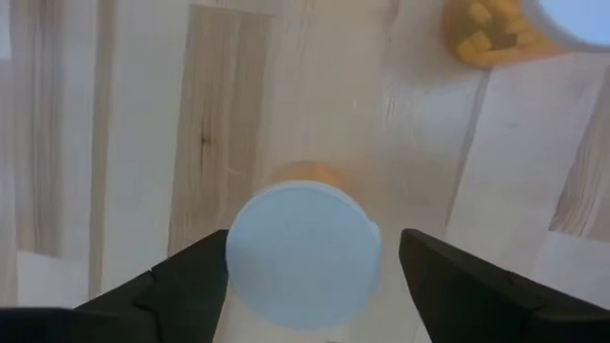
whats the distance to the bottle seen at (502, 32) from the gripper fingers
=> approx. 11.0 cm
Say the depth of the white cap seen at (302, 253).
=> approx. 9.3 cm
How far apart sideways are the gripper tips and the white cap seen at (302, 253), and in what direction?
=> left by 0.6 cm
